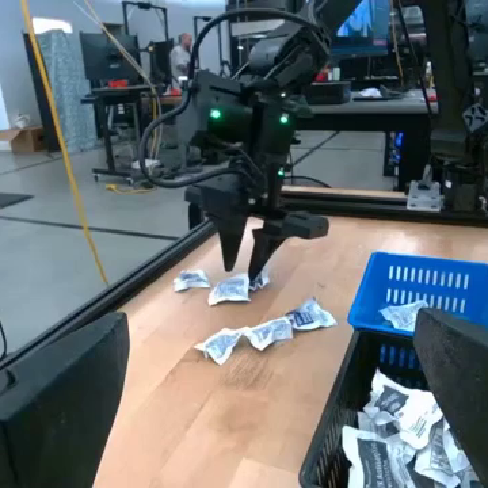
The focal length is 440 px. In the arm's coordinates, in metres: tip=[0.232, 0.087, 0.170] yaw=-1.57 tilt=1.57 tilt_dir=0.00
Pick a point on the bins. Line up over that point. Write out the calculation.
Bins: at (377, 363)
Spot straight below the gripper: below the picture
Gap right in the picture ≈ 0.100 m
Gap up in the picture ≈ 0.198 m
Picture right, in the arm's axes = (cos(yaw), sin(yaw)) = (cos(-1.57), sin(-1.57)) = (0.001, -1.000)
Picture up, in the arm's axes = (-sin(yaw), cos(yaw)) = (1.000, 0.001)
Move = gap right × picture right + gap up × picture up = 0.100 × (0.001, -1.000) + 0.198 × (1.000, 0.001) = (0.198, -0.100) m
Target = tip + move = (0.232, 0.087) + (0.198, -0.100) = (0.430, -0.013) m
Length of the move = √(0.198² + (-0.100)²) = 0.222 m
Lined up to begin with (within 0.02 m)? 0.222 ≥ 0.02, so no
